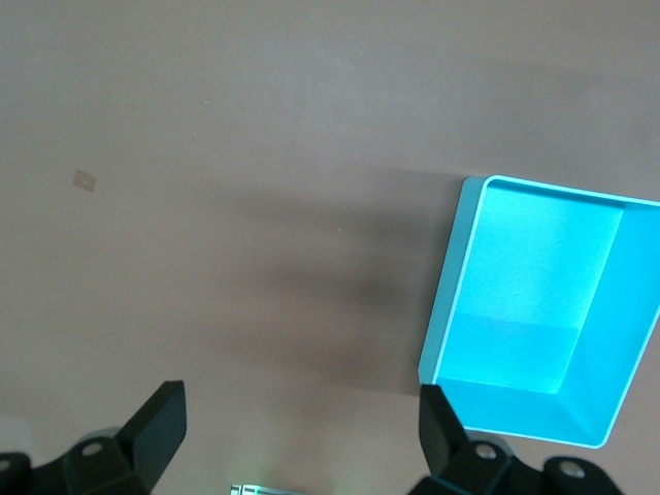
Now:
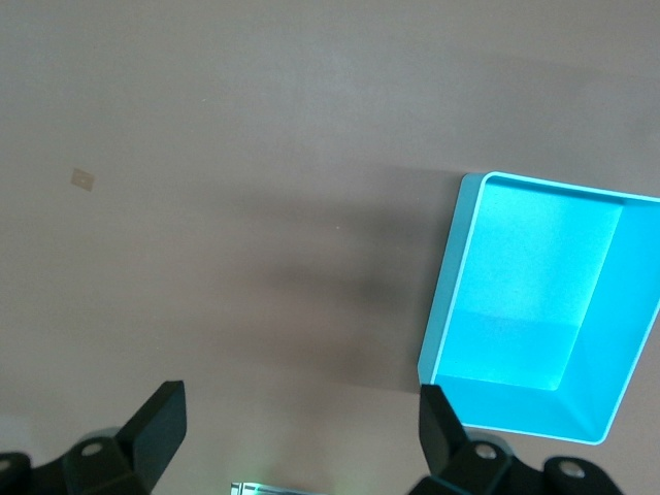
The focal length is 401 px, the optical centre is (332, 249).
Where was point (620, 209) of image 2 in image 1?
[621, 213]
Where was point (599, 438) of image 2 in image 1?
[600, 442]
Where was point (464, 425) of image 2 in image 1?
[465, 427]
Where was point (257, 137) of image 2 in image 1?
[259, 139]
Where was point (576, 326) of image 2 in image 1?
[577, 329]
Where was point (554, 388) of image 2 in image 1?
[554, 391]
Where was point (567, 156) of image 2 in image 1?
[569, 159]
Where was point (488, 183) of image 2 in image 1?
[489, 186]
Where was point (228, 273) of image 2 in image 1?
[229, 275]
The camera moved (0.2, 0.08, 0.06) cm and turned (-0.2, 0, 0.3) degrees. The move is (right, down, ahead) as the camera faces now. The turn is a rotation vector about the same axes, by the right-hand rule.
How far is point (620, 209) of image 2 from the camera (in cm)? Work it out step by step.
Match in image 1: (621, 213)
Lens distortion: small
Corrected for the turn = (621, 213) rotated by (0.2, 0, -0.3) degrees = (621, 210)
Parallax in x = 621 - 620 = 1 px, too small to triangulate
Estimated depth ≈ 53.0 cm
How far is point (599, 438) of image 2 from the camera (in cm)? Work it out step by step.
Match in image 1: (600, 442)
Lens distortion: small
Corrected for the turn = (600, 442) rotated by (0.2, 0, -0.3) degrees = (601, 439)
Parallax in x = 601 - 599 = 2 px, too small to triangulate
Estimated depth ≈ 50.8 cm
